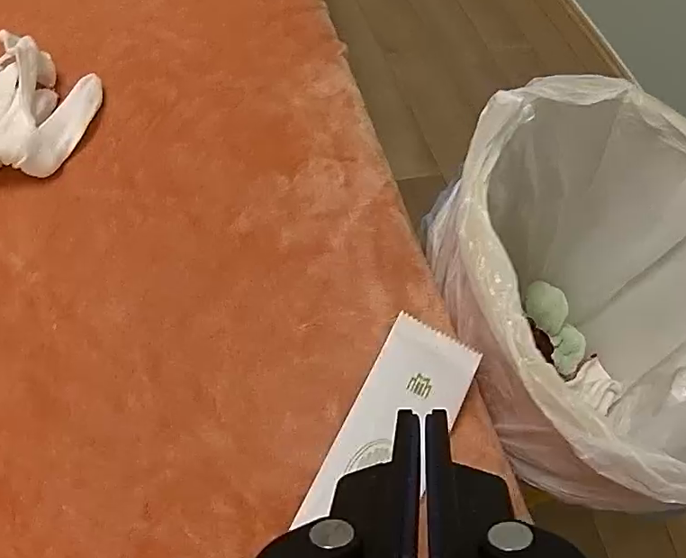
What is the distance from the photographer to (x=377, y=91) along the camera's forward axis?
0.988 meters

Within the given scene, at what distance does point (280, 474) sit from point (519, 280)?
0.286 metres

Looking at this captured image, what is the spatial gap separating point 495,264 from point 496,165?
0.210 ft

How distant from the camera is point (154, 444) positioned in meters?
0.215

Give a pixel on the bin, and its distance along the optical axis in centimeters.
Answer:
(601, 199), 38.1 centimeters

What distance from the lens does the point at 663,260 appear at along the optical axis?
1.244ft

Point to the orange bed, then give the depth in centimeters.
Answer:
(61, 327), 23.3 centimeters

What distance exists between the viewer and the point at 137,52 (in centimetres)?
31.2

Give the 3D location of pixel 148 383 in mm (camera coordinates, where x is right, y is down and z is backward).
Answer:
(-84, 44, -226)

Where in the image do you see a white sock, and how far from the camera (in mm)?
(23, 128), 255 mm

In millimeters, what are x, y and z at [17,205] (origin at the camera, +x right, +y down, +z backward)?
(-176, -39, -259)

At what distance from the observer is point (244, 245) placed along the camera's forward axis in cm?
26.2

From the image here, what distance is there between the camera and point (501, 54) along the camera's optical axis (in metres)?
1.093

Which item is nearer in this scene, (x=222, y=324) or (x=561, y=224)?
(x=222, y=324)

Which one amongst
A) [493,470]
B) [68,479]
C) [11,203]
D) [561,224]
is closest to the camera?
[68,479]

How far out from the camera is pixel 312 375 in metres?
0.238

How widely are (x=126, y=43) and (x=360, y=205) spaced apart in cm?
18.9

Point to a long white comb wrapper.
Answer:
(394, 407)

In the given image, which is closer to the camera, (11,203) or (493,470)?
(493,470)

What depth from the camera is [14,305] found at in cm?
23.5

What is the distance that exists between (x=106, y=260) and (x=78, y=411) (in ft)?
0.238
